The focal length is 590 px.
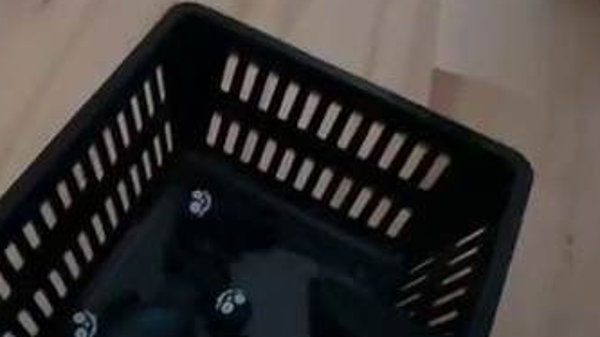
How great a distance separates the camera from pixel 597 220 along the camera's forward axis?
9.22 inches

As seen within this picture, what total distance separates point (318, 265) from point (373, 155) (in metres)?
0.04

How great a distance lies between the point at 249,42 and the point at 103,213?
2.58 inches

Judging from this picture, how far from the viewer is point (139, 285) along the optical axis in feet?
0.57

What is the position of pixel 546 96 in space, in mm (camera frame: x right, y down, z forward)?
(104, -30, 268)

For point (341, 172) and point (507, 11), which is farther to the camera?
point (507, 11)

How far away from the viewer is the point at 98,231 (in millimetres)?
167

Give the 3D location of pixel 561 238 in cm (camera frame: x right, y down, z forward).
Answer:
(9.4, 2.6, 22.6)

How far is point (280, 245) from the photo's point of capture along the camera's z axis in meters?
0.19

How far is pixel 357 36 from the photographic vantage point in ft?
0.87

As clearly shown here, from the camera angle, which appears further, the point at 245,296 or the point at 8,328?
the point at 245,296

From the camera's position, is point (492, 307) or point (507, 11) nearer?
point (492, 307)

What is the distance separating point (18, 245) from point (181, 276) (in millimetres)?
55

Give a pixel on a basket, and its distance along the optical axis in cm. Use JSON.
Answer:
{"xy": [354, 164], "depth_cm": 18.4}

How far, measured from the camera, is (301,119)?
0.603 ft

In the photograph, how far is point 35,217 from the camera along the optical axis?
0.14 metres

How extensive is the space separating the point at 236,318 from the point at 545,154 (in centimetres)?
14.9

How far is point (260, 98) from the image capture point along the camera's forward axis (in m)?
0.18
